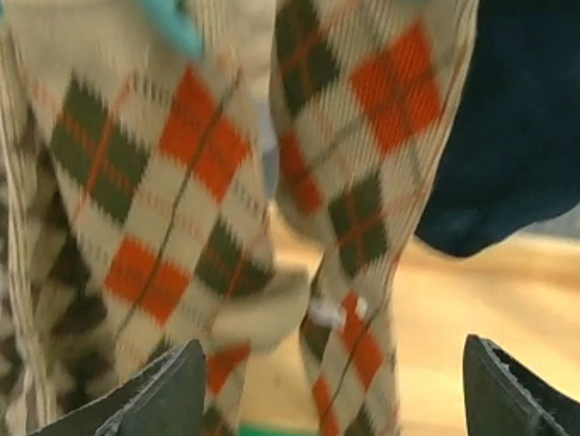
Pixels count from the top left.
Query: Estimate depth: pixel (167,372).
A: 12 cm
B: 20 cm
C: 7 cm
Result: A
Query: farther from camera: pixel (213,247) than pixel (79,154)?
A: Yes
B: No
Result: A
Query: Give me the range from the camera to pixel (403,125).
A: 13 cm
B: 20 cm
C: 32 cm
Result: B
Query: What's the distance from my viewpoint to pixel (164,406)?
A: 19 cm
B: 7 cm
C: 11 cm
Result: C
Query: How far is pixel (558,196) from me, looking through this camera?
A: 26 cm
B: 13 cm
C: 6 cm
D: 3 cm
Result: A
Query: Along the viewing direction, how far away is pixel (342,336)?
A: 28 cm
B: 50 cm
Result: A
